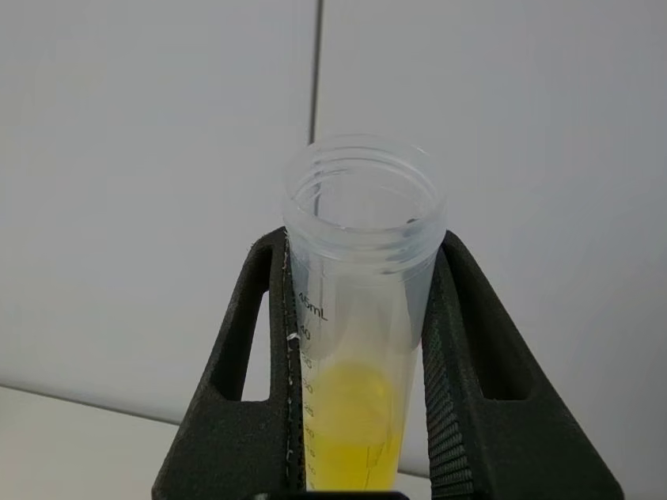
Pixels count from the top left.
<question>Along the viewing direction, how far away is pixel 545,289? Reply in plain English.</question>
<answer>The camera sees pixel 545,289 at a depth of 39.3 cm.</answer>
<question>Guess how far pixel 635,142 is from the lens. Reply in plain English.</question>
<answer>The depth of pixel 635,142 is 33.2 cm.</answer>
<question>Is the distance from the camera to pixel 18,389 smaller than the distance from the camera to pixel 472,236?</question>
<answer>no</answer>
